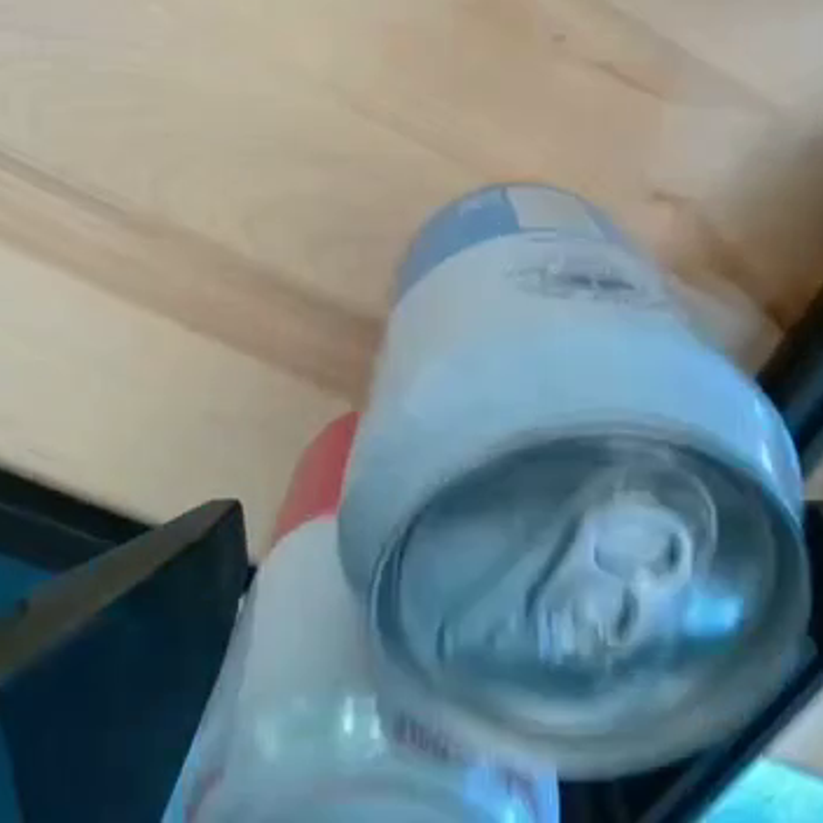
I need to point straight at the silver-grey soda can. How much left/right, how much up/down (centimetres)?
0.5 centimetres to the right; 0.9 centimetres down.
